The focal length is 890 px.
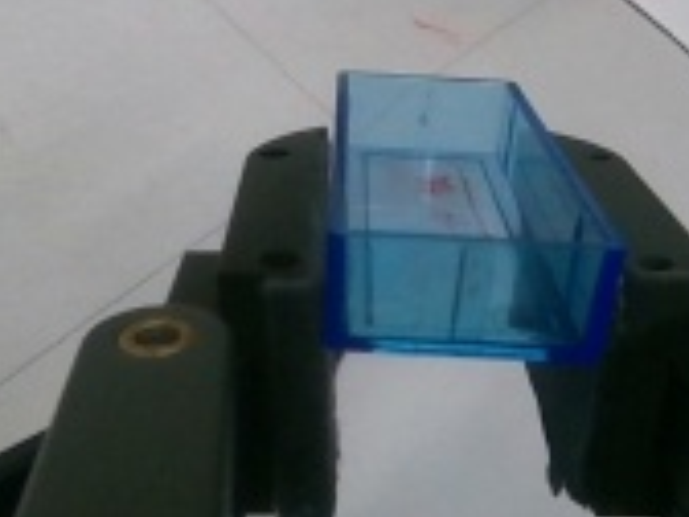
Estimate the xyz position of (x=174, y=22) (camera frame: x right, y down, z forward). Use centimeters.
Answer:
(-4.2, -5.8, 22.1)

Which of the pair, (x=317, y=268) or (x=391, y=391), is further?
(x=391, y=391)

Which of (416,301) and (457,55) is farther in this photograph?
(457,55)

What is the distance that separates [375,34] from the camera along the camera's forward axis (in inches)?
8.97

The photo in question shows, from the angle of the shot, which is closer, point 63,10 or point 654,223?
point 654,223

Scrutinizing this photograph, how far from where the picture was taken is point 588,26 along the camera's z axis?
240 mm

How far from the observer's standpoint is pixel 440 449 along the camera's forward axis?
0.584ft

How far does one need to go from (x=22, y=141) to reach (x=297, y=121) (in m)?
0.06

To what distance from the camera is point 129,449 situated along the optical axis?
6.7cm

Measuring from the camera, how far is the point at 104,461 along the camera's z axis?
6.5 centimetres

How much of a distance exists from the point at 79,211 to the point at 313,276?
0.391 ft

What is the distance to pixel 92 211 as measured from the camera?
19.3 centimetres

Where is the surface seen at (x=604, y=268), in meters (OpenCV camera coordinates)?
(0.026, 0.001, 0.087)

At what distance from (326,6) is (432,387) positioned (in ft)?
0.34

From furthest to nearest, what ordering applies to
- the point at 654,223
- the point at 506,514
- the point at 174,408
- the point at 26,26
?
the point at 26,26 → the point at 506,514 → the point at 654,223 → the point at 174,408

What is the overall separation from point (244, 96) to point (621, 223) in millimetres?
133

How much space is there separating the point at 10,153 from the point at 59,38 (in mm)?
34

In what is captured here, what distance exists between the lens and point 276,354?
8.6cm

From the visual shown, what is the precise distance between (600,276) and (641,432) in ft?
0.06

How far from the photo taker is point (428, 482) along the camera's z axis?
17.4 cm

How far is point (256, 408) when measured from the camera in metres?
0.09

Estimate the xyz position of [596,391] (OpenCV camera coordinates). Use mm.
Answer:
(26, 14, 90)

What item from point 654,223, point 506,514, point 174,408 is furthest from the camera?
point 506,514
